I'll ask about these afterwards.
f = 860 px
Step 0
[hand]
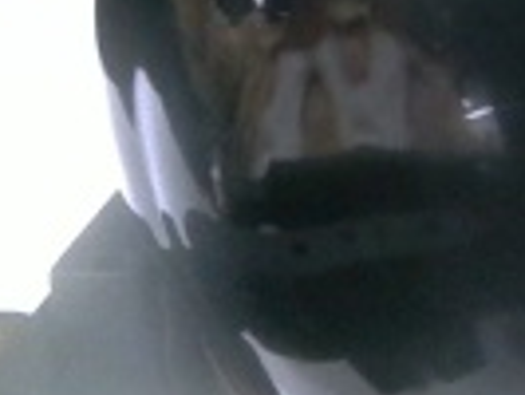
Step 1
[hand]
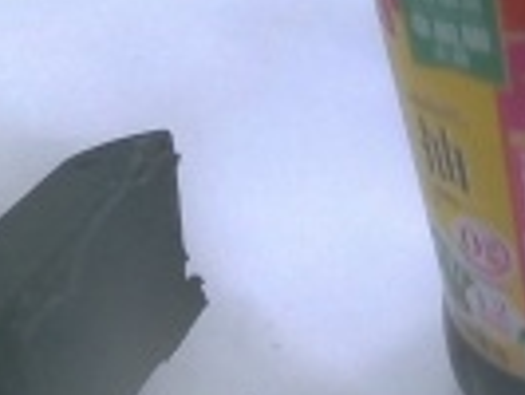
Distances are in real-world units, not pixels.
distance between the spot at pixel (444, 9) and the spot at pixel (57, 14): 36.4 centimetres
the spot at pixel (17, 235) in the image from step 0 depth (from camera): 31.3 centimetres
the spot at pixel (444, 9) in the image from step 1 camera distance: 12.0 centimetres
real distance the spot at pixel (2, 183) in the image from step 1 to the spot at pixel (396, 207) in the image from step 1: 15.7 centimetres
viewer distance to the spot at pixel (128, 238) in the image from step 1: 7.7 centimetres
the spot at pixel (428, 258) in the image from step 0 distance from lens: 6.1 centimetres
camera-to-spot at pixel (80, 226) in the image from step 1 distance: 7.1 centimetres
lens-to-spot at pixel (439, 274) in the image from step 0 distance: 6.2 centimetres
